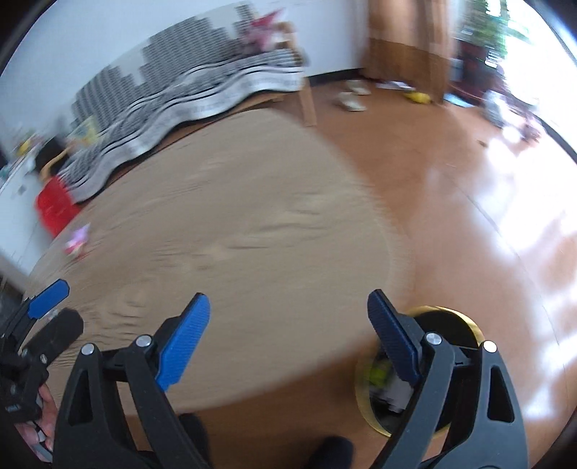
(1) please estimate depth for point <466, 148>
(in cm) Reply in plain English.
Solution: From where the picture was taken, point <466, 148> is about 89 centimetres away.
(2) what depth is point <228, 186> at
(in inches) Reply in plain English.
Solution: Along the camera's viewing axis, point <228, 186> is 12 inches out.
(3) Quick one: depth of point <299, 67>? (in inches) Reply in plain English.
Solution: In camera coordinates, point <299, 67> has a depth of 34 inches.
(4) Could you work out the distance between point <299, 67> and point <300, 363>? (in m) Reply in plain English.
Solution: Taking depth into account, point <299, 67> and point <300, 363> are 1.16 metres apart.
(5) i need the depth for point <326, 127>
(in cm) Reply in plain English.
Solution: From the lens, point <326, 127> is about 117 centimetres away.
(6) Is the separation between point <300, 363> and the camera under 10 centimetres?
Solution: nope
